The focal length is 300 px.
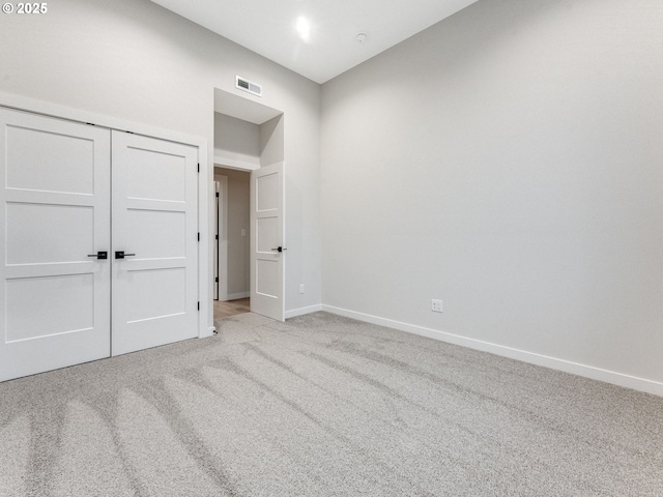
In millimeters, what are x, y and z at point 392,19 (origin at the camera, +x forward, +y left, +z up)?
(3143, -641, 2426)

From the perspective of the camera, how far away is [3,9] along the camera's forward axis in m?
2.24

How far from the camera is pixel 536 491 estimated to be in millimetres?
1277

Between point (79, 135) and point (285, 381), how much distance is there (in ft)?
8.82

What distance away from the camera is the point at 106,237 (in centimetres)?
268

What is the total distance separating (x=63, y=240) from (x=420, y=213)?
339 cm

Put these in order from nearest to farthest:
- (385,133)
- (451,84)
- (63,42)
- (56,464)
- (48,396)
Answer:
(56,464), (48,396), (63,42), (451,84), (385,133)

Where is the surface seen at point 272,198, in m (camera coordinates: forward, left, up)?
(4.01, 0.79, 0.68)

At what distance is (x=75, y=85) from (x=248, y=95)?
1.70 meters

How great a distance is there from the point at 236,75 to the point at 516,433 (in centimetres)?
424

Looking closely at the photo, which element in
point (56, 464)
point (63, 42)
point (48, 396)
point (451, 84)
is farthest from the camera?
point (451, 84)

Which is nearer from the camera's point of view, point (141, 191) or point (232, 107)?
point (141, 191)

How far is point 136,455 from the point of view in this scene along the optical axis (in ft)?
4.83

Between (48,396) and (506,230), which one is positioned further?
(506,230)

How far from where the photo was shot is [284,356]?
8.99 feet

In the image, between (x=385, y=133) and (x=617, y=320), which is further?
(x=385, y=133)

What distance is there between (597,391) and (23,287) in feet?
14.4

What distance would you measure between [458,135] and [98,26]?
3.49 metres

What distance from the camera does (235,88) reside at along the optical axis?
354 cm

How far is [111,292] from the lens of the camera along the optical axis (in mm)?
2715

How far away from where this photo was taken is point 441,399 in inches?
79.6

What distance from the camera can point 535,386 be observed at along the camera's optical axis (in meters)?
2.21

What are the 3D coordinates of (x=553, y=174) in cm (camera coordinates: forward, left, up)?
(250, -187, 62)
